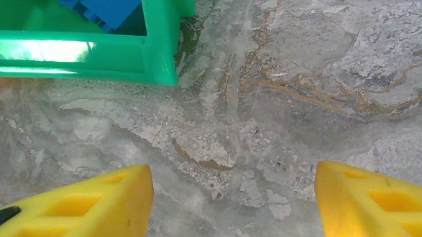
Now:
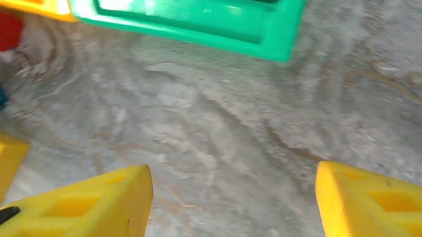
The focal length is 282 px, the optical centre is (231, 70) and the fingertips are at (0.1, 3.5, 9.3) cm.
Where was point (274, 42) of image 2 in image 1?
[155, 69]
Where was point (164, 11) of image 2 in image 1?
[57, 55]
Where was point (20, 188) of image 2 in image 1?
out of view
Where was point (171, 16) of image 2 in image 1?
[64, 59]
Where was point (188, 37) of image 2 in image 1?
[86, 75]
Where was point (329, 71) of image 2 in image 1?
[226, 84]
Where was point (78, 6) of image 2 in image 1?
out of view
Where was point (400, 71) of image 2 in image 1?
[287, 75]
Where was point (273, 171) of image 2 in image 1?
[184, 185]
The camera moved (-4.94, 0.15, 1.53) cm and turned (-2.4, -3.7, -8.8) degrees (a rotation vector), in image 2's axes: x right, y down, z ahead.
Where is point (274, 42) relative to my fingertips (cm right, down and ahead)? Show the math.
Match in image 1: (155, 69)
Lens distortion: small
Without the rotation = (155, 69) rotated by (2.4, 3.7, 8.8) degrees = (176, 47)
Disparity in x = 176 - 274 = -98 px
Pixels from centre = 176 - 231 = -55 px
Depth = (focal length · move right - pixels from centre · move ahead) / disparity = (282 · (-4.94) - (-55) · 1.53) / (-98) = (-1393.08 - (-84.15)) / (-98) = -1308.93 / (-98) = 13.4 cm
Right of the camera = (x - centre x) · depth / focal length = (274 - 231) · 13.4 / 282 = 2.0 cm
Down from the camera = (y - centre y) · depth / focal length = (42 - 70) · 13.4 / 282 = -1.3 cm
Offset = (right, down, depth) - fingertips = (2.0, -1.3, 13.4) - (0.1, 3.5, 9.3) = (1.9, -4.8, 4.1) cm
Between the fingers? no
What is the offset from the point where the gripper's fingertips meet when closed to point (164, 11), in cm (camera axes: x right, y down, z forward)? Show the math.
Match in image 1: (57, 55)
Lens distortion: small
Without the rotation = (57, 55) rotated by (2.4, 3.7, 8.8) degrees = (85, 20)
Disparity in x = 85 - 164 = -79 px
Pixels from centre = 85 - 231 = -146 px
Depth = (focal length · move right - pixels from centre · move ahead) / disparity = (282 · (-4.94) - (-146) · 1.53) / (-79) = (-1393.08 - (-223.38)) / (-79) = -1169.7 / (-79) = 14.8 cm
Right of the camera = (x - centre x) · depth / focal length = (164 - 231) · 14.8 / 282 = -3.5 cm
Down from the camera = (y - centre y) · depth / focal length = (11 - 70) · 14.8 / 282 = -3.1 cm
Offset = (right, down, depth) - fingertips = (-3.5, -3.1, 14.8) - (0.1, 3.5, 9.3) = (-3.6, -6.6, 5.5) cm
Between the fingers? no
